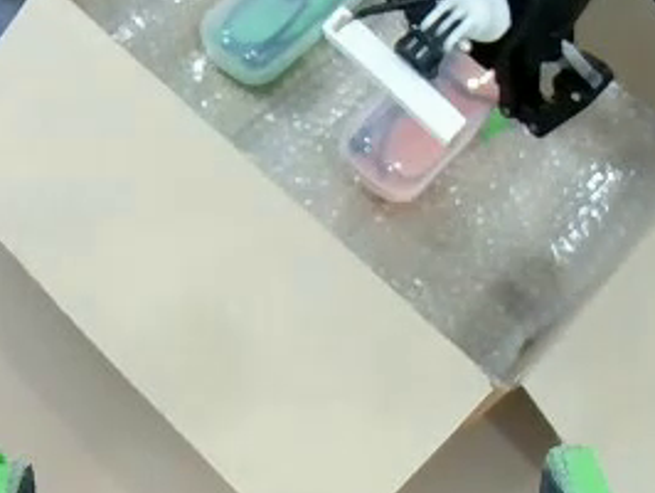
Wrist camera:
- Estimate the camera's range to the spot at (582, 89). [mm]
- About 457 millimeters.
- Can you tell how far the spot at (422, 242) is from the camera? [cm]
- About 54.5 centimeters.
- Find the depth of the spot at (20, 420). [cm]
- About 50.6 centimeters.
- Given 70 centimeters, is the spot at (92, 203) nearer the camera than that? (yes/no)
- Yes.
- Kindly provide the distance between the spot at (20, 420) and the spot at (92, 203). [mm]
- About 142 millimeters.
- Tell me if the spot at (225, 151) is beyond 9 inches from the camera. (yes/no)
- Yes.
